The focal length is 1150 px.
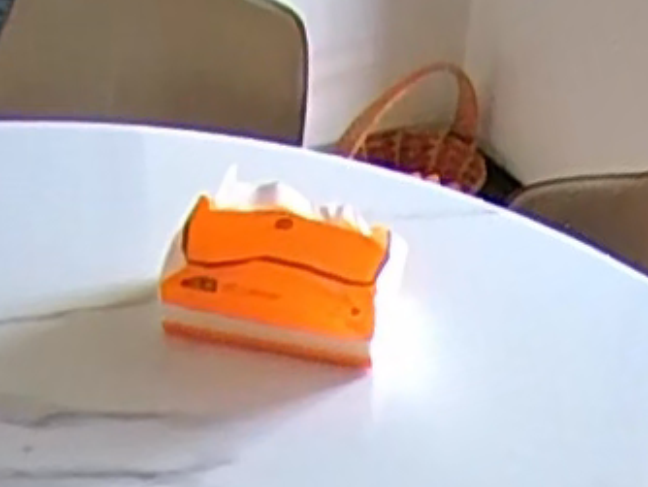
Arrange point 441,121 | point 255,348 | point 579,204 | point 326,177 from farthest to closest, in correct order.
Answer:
point 441,121, point 579,204, point 326,177, point 255,348

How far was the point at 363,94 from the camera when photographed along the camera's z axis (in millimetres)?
2154

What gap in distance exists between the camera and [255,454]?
0.72 m

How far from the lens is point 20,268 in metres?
1.31

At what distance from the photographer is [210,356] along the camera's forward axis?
0.82 m

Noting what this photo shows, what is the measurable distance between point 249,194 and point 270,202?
0.02 metres

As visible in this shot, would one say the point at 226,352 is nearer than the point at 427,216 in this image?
Yes

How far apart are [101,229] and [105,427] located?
1.820 ft

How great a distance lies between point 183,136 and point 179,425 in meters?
0.41

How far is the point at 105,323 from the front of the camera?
2.712 feet

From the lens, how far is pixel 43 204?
121.5 cm

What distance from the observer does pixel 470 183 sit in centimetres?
233.0

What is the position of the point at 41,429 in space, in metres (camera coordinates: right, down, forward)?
(-0.177, 0.117, 0.723)

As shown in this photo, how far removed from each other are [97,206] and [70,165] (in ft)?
0.28

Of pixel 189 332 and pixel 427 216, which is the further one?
pixel 427 216

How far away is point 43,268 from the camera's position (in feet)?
4.32

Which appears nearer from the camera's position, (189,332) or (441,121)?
(189,332)

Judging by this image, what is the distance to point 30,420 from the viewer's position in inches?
28.86

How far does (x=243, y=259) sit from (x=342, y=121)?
4.736 ft

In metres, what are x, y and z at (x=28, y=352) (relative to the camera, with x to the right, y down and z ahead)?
(-0.210, 0.077, 0.815)

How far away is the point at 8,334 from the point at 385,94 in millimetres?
1465

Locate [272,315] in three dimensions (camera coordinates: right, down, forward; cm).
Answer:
(-3.5, 4.9, 78.4)

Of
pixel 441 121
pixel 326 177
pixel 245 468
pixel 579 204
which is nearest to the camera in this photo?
pixel 245 468
